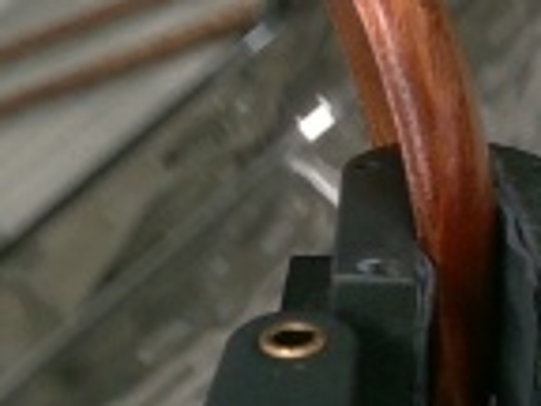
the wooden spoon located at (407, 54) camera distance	0.09 meters
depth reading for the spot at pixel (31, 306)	0.15 meters
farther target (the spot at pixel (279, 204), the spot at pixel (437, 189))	the spot at pixel (279, 204)
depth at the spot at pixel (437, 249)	0.08 meters
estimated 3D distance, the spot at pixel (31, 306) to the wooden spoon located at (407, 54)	0.10 meters
